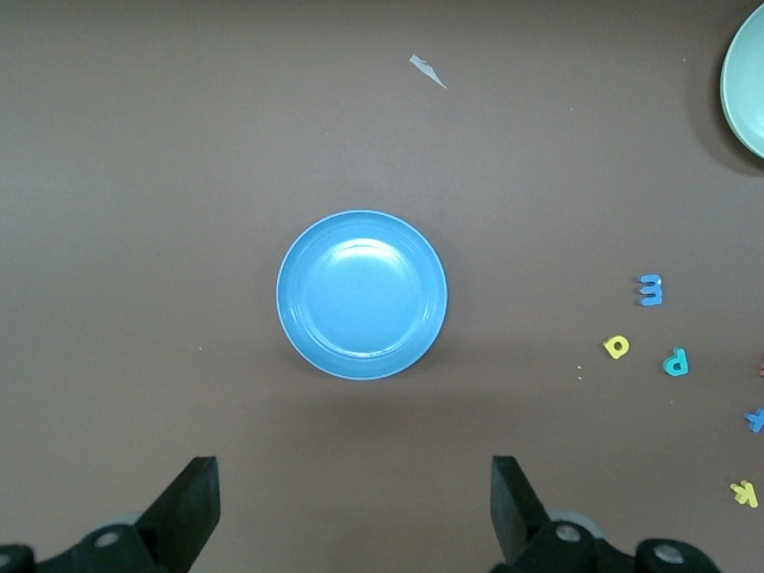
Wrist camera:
The real width of the blue plate is roughly 0.198m.
